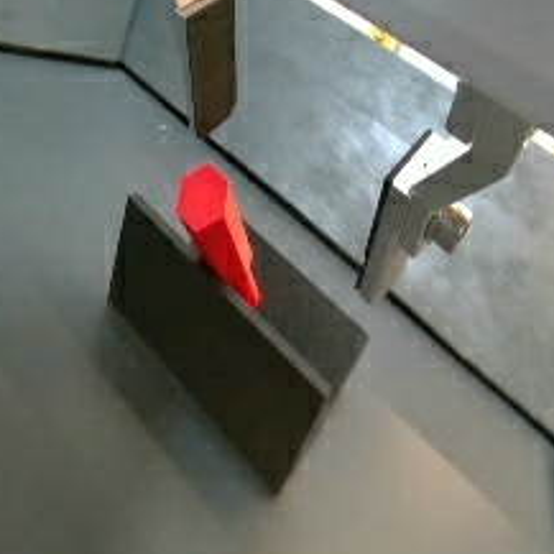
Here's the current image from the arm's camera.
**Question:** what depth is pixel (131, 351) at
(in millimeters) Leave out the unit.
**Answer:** 198

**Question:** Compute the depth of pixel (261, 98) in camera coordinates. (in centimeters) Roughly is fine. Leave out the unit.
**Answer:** 46

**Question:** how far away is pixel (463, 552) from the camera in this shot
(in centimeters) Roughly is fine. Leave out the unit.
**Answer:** 21

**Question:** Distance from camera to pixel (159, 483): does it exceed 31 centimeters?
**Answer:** no

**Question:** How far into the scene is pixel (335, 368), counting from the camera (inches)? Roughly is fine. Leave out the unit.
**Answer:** 9

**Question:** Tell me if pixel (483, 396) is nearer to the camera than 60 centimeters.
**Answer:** yes

